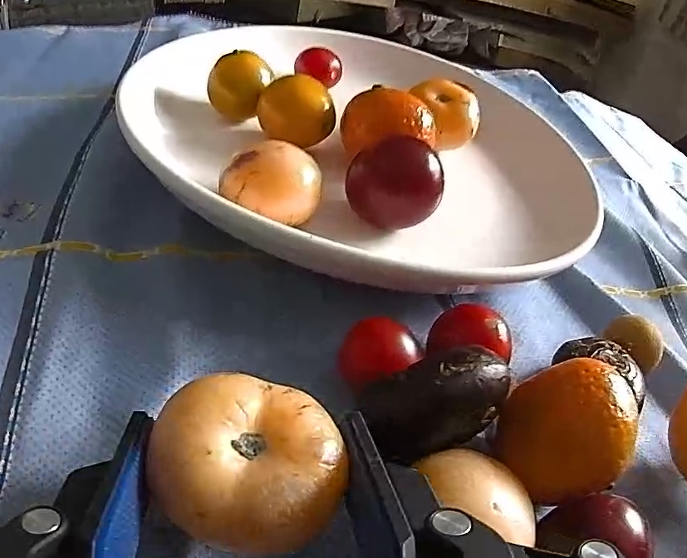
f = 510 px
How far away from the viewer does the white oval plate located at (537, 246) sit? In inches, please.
It's 9.1in away.

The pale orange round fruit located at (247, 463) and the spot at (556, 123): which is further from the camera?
It would be the spot at (556, 123).

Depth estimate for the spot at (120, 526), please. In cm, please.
I'd say 7.8cm.

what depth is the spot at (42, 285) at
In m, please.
The depth is 0.165m.

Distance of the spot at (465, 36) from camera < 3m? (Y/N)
Y

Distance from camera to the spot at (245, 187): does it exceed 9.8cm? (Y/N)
Y

